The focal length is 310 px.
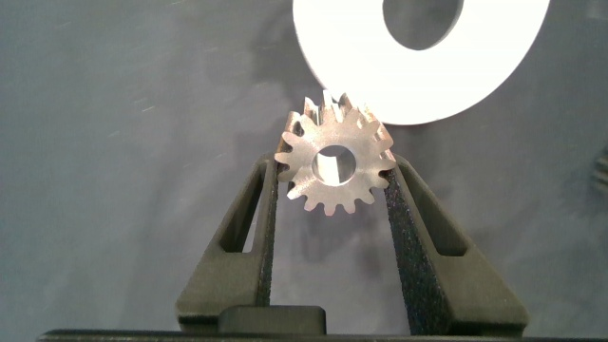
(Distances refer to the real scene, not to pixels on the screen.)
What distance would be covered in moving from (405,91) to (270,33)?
0.089 m

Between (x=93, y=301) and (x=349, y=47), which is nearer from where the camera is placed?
(x=349, y=47)

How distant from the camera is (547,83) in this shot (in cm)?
19.9

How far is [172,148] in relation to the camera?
0.684 feet

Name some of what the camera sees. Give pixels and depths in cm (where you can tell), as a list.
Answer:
- white disc (418, 57): 18.4 cm
- smaller gear (333, 166)

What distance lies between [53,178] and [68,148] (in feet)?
0.089

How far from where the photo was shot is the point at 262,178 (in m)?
0.106

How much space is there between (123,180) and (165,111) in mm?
61

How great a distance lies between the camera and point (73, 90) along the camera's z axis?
19.3 centimetres

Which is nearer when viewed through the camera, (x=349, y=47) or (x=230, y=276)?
(x=230, y=276)

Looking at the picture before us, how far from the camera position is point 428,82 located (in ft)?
0.616

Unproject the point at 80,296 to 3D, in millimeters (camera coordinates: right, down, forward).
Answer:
(-186, 105, 254)

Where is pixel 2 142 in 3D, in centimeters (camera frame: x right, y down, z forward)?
(-20.1, -1.8, 20.4)

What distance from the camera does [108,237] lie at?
23.3cm

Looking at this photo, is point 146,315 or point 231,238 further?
point 146,315

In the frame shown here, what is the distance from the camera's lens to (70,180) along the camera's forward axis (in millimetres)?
215

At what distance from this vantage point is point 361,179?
0.110 metres

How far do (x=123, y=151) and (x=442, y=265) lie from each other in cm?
21.0
